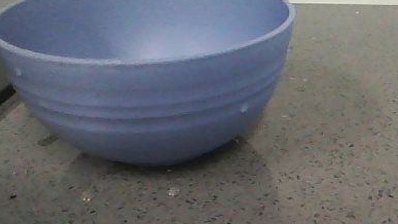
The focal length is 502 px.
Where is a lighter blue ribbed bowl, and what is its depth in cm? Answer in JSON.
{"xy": [141, 64], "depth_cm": 19.4}
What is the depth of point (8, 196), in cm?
24.2
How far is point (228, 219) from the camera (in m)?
0.227
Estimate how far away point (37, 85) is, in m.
0.209
